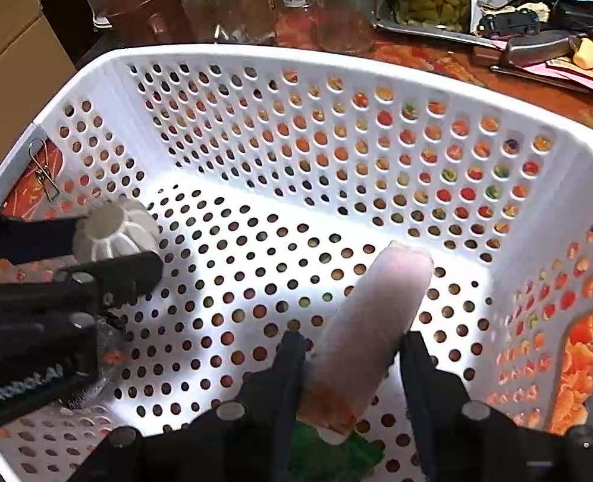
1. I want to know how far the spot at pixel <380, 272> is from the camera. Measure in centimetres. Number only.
13.1
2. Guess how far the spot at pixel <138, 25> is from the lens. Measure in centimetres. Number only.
29.2
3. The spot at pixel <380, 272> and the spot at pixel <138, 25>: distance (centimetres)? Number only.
33.5
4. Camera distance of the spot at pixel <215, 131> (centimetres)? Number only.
22.5
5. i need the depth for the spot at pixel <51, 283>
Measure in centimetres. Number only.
9.4
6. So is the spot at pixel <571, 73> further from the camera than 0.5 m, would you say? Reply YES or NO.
NO
